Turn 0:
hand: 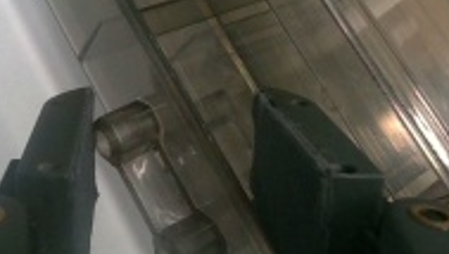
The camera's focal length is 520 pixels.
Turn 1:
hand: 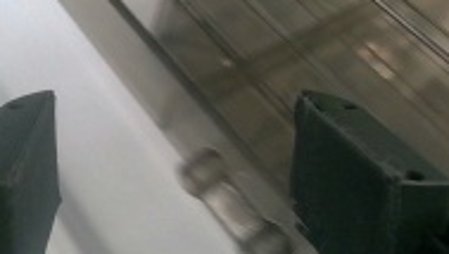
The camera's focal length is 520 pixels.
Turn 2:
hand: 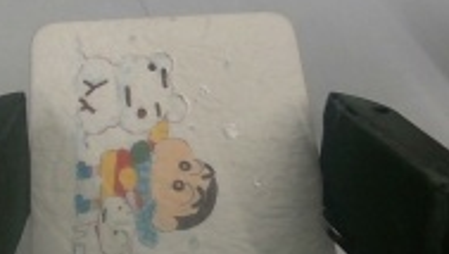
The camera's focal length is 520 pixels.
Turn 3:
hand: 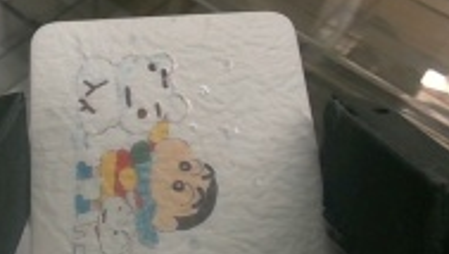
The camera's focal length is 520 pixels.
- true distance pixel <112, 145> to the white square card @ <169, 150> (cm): 1.0
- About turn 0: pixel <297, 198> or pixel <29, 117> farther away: pixel <29, 117>
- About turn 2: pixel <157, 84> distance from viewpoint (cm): 9.1
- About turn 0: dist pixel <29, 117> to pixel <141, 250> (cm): 6.4
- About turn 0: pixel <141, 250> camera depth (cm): 18.7
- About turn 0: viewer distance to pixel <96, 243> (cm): 17.9
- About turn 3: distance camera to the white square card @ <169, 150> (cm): 8.8
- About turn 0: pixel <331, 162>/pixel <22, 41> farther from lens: pixel <22, 41>
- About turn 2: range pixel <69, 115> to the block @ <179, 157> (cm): 2.0
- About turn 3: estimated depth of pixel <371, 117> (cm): 8.6
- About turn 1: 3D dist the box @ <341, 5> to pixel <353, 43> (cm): 1.4
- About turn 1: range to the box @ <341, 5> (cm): 19.0
